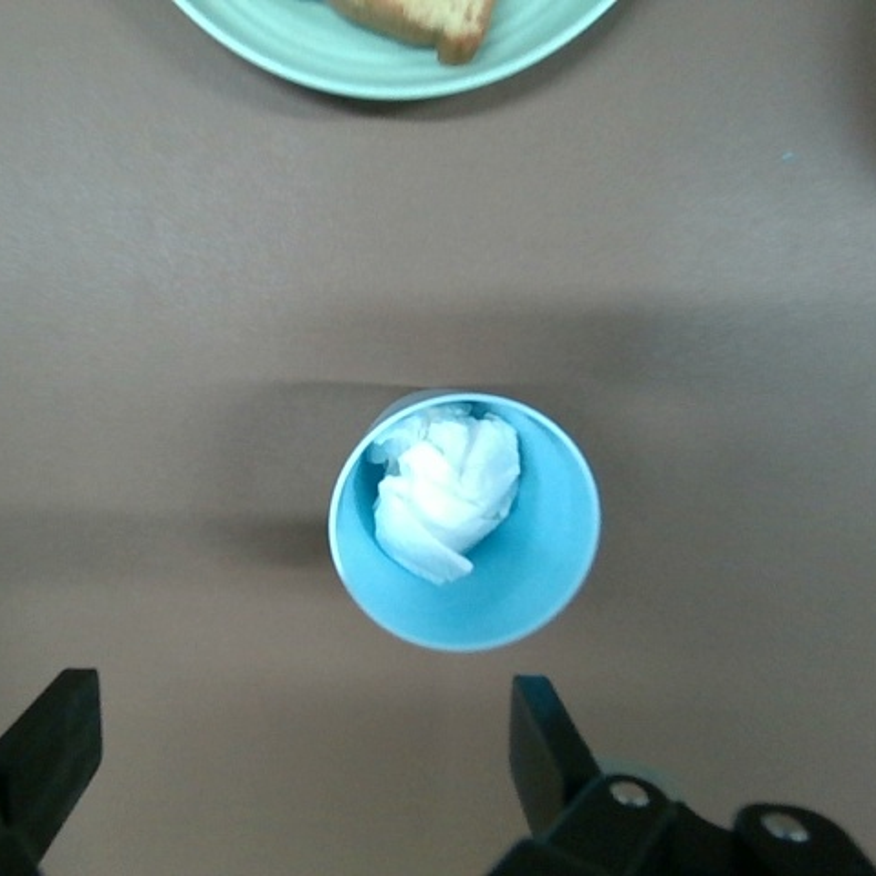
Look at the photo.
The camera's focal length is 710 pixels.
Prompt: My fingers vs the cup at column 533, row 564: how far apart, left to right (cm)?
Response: 7.0 right

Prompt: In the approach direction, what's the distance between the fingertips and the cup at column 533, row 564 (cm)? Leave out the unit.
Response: 6.8

